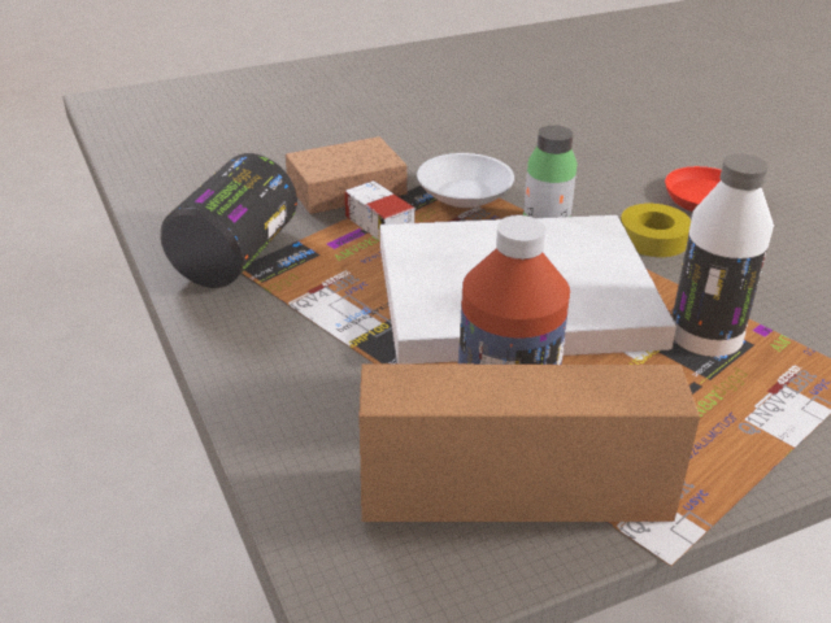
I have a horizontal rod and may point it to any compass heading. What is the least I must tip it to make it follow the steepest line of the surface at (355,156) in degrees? 0
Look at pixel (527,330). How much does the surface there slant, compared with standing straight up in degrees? 0
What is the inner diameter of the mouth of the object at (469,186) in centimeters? 8.5
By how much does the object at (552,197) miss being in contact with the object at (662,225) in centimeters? 4.4
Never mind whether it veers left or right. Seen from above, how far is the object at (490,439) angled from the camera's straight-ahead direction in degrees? 89
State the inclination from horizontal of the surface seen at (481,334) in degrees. 90
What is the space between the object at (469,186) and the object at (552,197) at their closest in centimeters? 2.0
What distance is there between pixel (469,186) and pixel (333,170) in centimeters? 13.2
